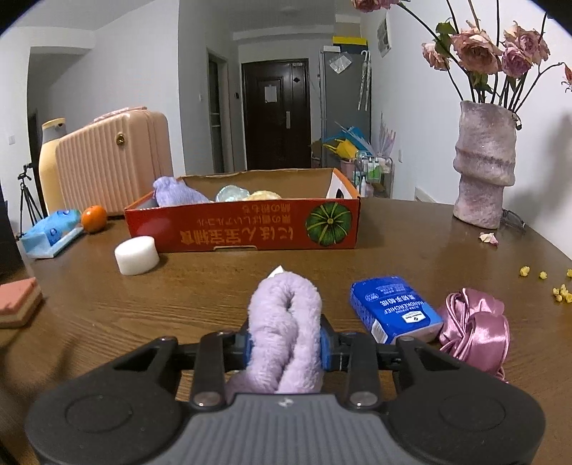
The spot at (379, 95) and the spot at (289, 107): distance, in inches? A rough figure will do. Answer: About 100 in, straight-line.
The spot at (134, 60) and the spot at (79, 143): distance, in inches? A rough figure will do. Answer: About 110 in, straight-line.
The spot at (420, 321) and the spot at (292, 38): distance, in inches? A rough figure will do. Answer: About 200 in, straight-line.
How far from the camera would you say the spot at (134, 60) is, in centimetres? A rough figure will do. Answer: 201 cm, roughly.
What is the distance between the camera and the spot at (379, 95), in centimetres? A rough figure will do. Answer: It's 207 cm away.
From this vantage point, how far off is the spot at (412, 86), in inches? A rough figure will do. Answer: Approximately 49 in.
